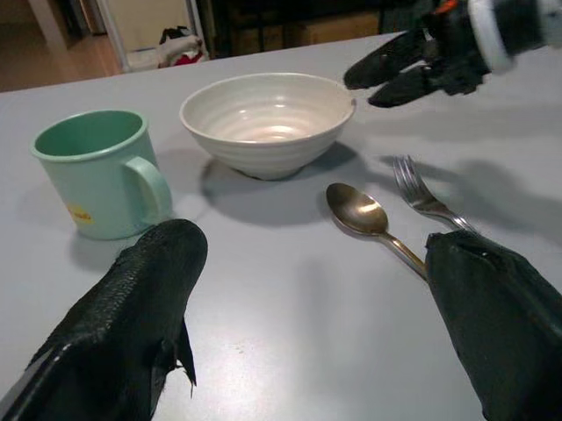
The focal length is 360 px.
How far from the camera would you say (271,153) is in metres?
0.296

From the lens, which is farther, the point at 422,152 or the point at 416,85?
the point at 422,152

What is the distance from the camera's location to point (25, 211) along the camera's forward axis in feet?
1.080

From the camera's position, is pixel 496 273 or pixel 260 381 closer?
pixel 496 273

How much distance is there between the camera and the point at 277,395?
0.195 meters

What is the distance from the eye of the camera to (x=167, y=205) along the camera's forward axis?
0.274 meters

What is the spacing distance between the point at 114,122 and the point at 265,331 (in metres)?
0.213

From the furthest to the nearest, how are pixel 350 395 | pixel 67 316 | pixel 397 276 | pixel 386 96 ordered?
pixel 386 96 → pixel 397 276 → pixel 350 395 → pixel 67 316

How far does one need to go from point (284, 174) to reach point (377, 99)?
105 mm

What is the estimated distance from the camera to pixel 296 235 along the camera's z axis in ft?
0.939

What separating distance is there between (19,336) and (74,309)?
226 mm

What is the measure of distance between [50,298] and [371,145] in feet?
1.047

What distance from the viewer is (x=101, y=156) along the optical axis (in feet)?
0.795

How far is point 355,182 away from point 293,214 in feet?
0.234

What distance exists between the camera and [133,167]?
25.3cm

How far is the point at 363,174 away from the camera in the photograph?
343 mm

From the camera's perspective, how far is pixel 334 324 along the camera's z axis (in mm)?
225

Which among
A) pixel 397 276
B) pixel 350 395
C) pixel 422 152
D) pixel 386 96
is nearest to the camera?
pixel 350 395

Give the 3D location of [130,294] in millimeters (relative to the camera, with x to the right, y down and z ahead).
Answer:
(-28, 15, 65)

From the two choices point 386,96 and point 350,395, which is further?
point 386,96

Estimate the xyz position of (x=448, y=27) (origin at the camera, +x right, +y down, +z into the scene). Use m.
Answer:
(0.112, -0.124, 0.241)

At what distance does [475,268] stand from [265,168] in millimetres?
251

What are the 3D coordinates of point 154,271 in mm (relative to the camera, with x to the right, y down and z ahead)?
(-26, 12, 72)
